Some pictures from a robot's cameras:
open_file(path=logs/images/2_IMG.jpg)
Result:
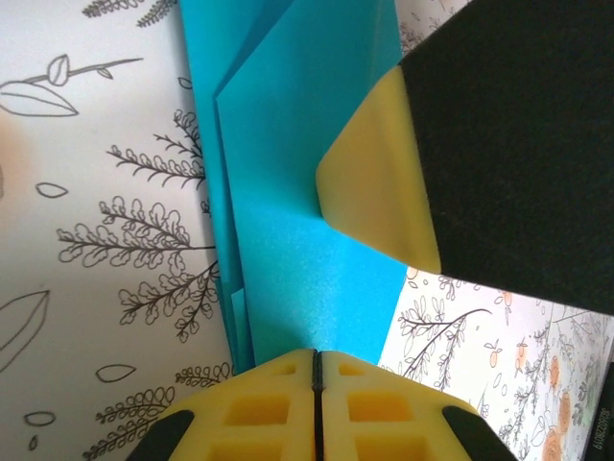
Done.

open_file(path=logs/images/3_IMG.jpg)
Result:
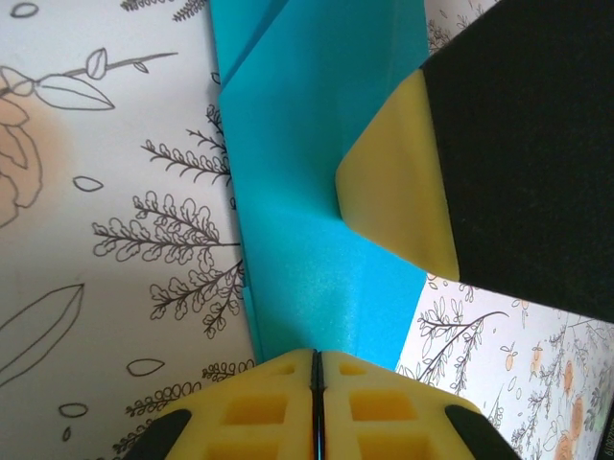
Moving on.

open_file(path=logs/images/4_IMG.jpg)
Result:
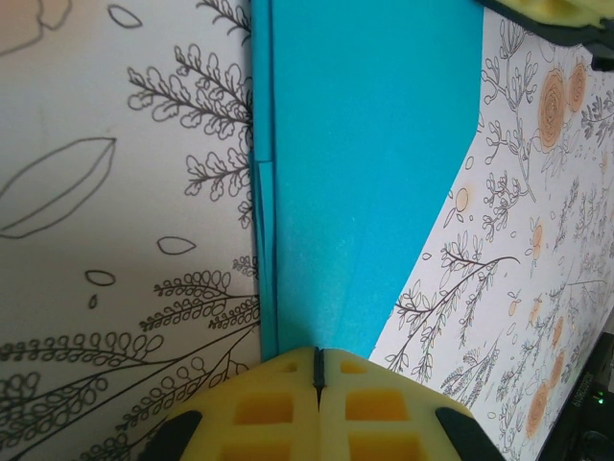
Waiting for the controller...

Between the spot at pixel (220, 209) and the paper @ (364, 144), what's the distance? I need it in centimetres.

4.4

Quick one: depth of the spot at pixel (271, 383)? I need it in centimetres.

7.3

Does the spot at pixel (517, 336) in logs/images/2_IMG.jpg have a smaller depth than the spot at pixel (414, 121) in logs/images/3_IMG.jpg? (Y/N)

N

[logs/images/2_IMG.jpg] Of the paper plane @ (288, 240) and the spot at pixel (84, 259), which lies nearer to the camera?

spot at pixel (84, 259)

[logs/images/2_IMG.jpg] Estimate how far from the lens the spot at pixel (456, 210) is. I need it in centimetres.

6.1

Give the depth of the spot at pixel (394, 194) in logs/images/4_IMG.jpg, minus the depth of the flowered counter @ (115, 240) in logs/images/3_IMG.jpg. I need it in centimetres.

3.8

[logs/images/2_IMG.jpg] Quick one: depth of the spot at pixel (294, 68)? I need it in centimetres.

10.7

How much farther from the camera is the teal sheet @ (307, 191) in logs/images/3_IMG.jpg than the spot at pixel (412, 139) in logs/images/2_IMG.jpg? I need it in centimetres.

3.6

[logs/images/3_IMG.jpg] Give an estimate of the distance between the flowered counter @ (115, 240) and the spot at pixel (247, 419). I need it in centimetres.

4.3

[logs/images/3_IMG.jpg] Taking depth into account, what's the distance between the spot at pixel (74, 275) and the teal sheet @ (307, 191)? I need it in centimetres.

5.6

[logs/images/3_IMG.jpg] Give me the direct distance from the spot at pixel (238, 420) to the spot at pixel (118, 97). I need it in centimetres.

6.7

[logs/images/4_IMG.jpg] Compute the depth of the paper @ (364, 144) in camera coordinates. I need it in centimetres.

9.7

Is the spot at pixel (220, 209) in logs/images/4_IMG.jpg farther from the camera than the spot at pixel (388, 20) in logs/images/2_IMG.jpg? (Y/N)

N

